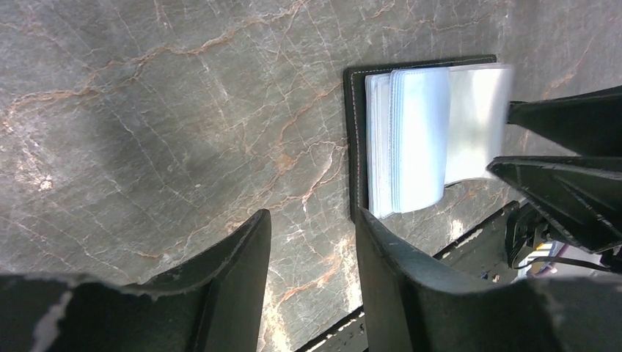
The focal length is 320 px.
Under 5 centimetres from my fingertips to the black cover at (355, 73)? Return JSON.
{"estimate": false}
